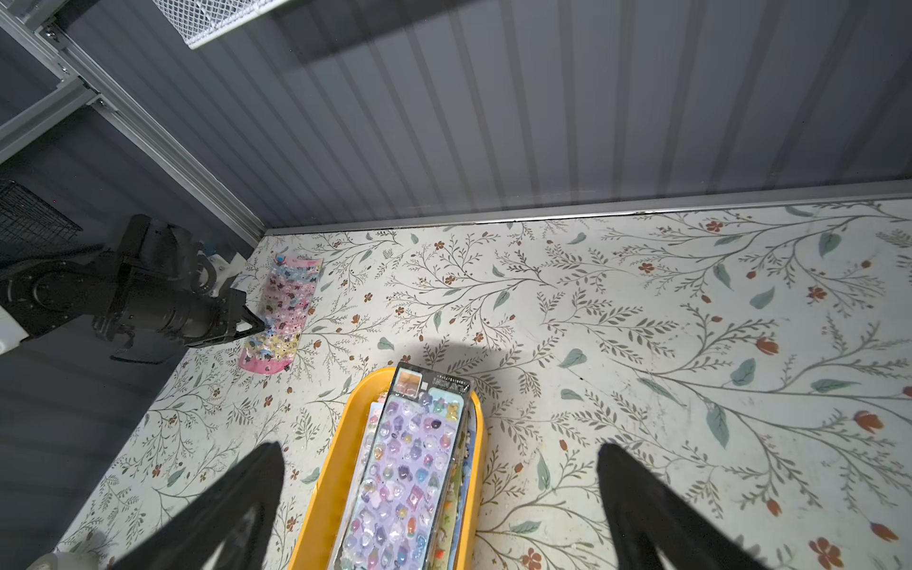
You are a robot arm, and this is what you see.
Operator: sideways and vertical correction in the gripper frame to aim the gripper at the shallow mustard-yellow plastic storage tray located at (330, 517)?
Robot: left by 11.6 centimeters, then down by 26.5 centimeters
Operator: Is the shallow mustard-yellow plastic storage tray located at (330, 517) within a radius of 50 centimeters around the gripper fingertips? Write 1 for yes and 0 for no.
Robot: 1
